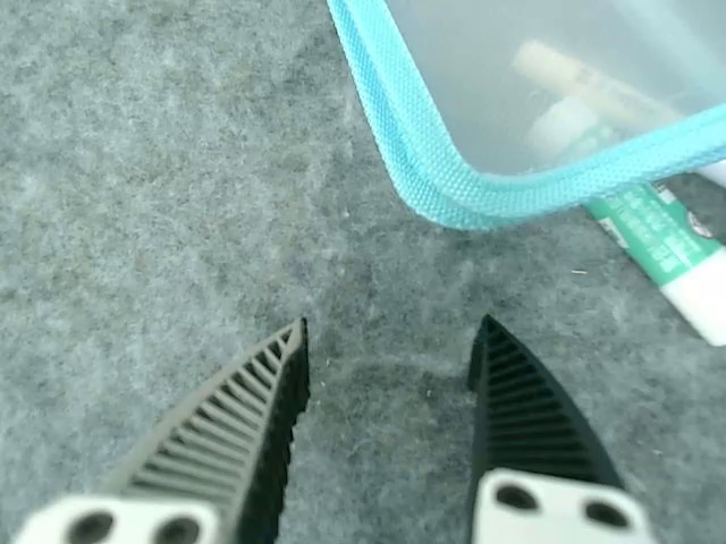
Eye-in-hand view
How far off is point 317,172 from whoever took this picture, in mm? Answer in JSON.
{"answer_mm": 154}
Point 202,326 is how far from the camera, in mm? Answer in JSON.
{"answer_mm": 147}
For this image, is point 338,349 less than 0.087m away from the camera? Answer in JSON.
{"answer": false}
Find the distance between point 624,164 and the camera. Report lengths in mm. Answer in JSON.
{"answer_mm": 117}
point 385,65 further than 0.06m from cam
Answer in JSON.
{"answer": true}
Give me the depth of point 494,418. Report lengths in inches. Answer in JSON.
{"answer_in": 3.7}
